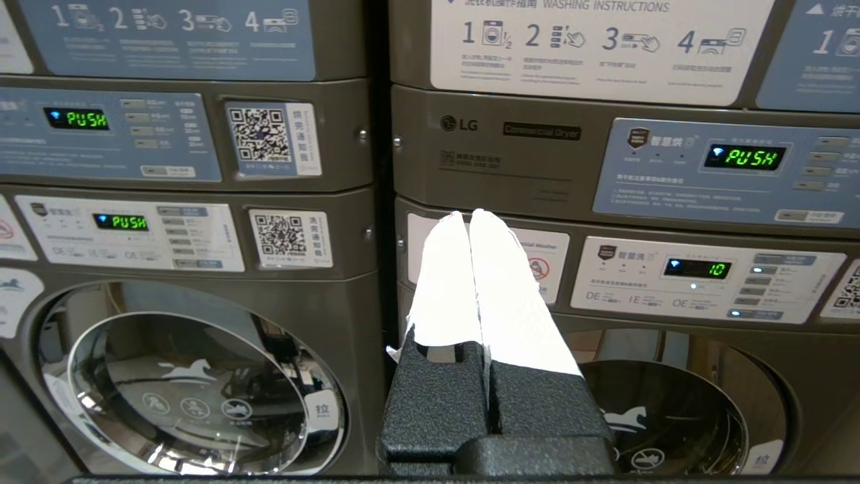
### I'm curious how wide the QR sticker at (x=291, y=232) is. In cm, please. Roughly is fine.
10

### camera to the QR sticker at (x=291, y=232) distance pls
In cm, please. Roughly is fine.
57

